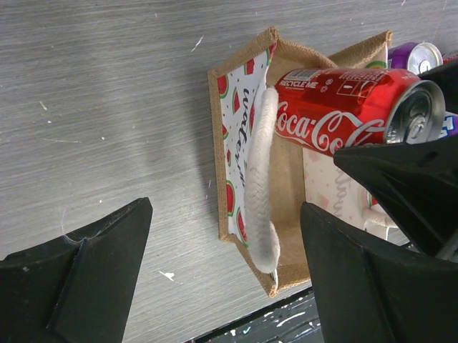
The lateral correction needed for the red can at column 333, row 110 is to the right.
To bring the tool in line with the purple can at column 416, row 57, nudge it right.
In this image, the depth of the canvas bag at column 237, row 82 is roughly 265mm.
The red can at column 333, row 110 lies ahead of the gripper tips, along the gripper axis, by 60mm.
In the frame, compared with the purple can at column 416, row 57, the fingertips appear lower.
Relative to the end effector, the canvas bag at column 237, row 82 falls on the right.
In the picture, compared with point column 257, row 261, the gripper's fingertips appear higher.
